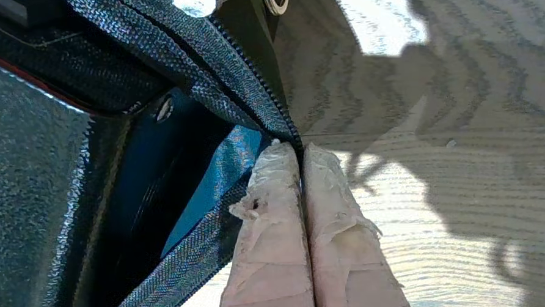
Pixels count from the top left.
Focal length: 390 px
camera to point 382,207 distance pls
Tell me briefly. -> I'd say 250 millimetres.
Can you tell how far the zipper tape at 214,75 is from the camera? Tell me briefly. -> 119 millimetres from the camera.
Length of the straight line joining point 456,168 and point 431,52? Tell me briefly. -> Roughly 70 millimetres.
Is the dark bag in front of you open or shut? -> The dark bag is open, with its blue inside showing.
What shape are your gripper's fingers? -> They are long and narrow, tapering toward rounded tips.
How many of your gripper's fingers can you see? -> Two of my gripper's fingers are visible.
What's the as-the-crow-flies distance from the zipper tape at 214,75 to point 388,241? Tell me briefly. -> 192 millimetres
